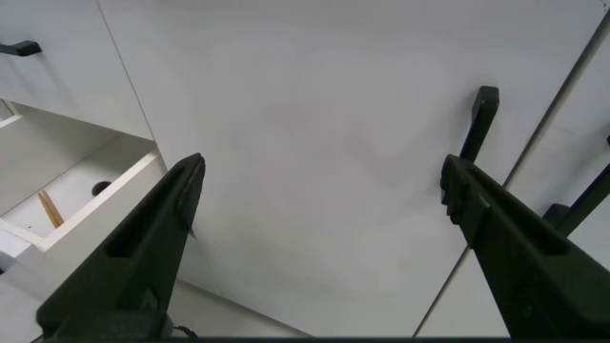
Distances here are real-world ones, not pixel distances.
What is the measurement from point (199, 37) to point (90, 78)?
221 millimetres

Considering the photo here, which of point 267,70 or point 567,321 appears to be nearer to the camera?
point 567,321

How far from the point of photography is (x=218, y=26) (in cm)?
26.7

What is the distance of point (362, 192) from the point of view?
313mm

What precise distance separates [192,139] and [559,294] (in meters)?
0.372

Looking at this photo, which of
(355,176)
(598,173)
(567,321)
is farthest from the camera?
(355,176)

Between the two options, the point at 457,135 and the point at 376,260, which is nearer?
the point at 457,135

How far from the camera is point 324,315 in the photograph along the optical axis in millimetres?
512

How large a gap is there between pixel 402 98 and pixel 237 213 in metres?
0.279

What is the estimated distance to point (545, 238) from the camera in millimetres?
80

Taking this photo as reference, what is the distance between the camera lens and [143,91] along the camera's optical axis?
0.359 m

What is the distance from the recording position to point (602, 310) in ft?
0.198

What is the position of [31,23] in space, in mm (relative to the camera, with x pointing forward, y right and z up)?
(386, -338, 184)

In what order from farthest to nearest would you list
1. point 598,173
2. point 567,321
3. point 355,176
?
point 355,176 → point 598,173 → point 567,321

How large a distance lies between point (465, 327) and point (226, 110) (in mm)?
383

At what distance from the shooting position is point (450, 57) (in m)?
0.209

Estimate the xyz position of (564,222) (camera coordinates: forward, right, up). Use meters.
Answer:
(0.222, 0.190, -0.038)

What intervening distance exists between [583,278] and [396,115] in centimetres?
19.5

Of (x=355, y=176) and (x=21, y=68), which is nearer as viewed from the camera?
(x=355, y=176)

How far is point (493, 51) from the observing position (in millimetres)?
197

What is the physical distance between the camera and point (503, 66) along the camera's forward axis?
0.200m

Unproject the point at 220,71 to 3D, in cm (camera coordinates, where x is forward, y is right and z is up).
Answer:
(29.8, -7.9, 9.4)

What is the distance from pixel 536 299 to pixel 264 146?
281 millimetres
